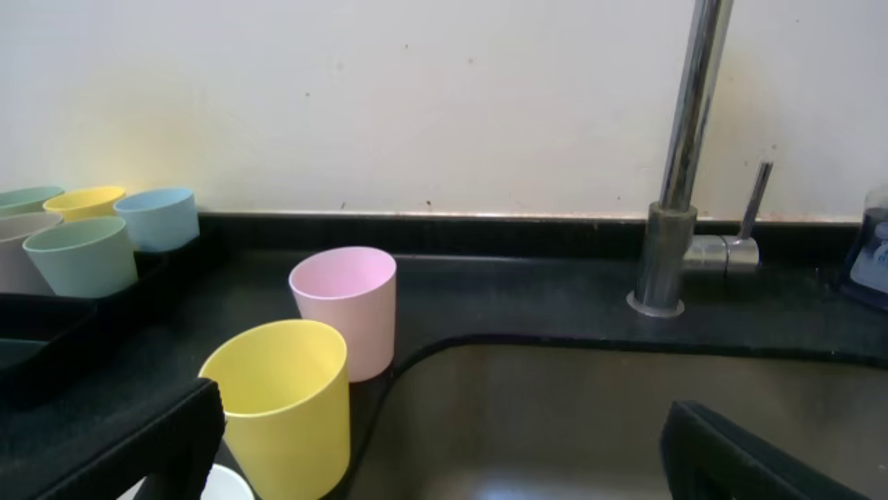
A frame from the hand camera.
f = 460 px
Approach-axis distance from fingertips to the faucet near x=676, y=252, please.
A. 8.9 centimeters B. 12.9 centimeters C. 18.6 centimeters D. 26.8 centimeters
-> D
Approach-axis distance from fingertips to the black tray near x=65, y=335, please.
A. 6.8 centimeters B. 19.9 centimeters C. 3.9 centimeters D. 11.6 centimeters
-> B
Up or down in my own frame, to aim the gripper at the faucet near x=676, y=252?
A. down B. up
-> A
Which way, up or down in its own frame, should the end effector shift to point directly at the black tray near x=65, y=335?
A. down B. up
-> A
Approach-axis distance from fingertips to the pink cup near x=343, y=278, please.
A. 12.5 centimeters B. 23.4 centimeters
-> B
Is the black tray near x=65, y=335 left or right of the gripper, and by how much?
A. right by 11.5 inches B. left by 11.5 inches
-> B
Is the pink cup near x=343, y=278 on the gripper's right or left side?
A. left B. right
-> A
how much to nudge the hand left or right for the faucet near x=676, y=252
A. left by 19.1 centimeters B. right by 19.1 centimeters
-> B
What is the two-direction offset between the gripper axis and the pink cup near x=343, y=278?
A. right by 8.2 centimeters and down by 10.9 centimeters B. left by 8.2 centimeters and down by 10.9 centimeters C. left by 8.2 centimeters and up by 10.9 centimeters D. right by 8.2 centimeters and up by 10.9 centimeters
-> B
